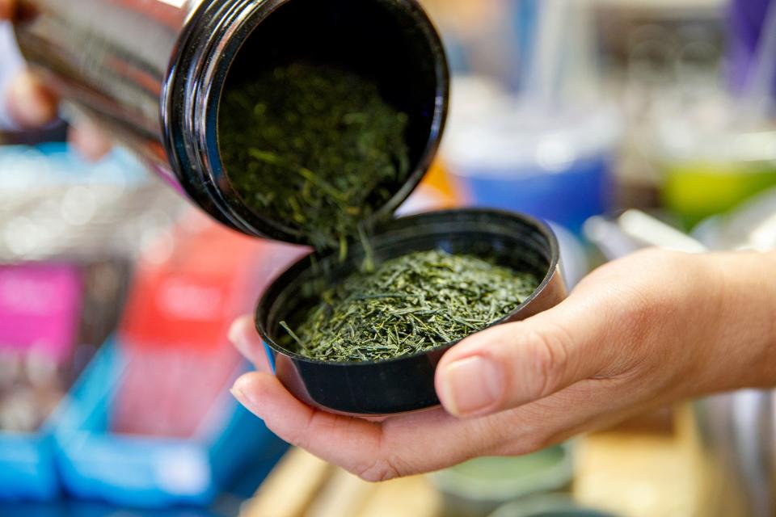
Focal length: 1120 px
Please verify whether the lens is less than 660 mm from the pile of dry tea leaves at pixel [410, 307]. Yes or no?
Yes.
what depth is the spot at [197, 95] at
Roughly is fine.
Around 287 mm.
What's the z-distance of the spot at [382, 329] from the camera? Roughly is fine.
Around 294 mm.
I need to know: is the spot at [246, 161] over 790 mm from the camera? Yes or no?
No.
